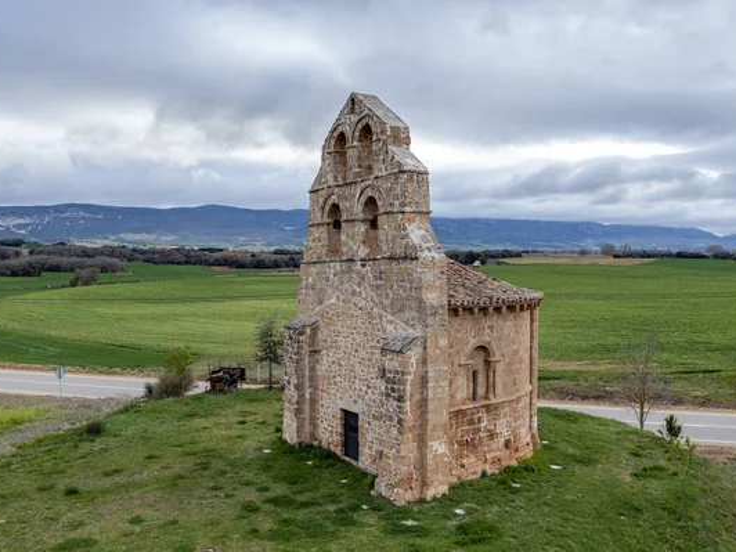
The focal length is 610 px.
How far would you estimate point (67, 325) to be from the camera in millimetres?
60140

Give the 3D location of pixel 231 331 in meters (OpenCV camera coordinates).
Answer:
(-12.69, 5.15, 57.24)

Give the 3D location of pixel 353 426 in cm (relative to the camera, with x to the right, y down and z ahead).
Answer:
(-47, 485, 1975)

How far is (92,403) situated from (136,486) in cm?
1576

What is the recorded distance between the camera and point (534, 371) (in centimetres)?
2112

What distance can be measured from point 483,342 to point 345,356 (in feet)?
14.8

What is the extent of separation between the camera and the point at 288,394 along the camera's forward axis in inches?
843

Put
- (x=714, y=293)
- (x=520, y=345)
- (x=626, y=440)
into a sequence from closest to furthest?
1. (x=520, y=345)
2. (x=626, y=440)
3. (x=714, y=293)

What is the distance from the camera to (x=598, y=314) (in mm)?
61157

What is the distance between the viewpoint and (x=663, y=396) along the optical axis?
110 ft

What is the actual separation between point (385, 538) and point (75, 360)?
125 feet

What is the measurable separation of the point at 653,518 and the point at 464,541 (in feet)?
20.1

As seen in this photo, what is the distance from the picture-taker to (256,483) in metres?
18.2

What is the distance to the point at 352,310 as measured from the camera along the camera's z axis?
19.7 metres

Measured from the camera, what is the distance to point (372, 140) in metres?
19.2

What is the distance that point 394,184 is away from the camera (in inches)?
702

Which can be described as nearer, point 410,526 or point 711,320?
point 410,526

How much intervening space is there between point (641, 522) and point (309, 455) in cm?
1017

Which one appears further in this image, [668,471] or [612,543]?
[668,471]

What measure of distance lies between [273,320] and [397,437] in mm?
19938

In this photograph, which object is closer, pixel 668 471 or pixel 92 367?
pixel 668 471

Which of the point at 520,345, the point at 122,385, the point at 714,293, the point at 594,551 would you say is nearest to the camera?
the point at 594,551

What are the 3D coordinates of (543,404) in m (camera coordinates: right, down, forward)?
(9.44, 6.94, 33.03)
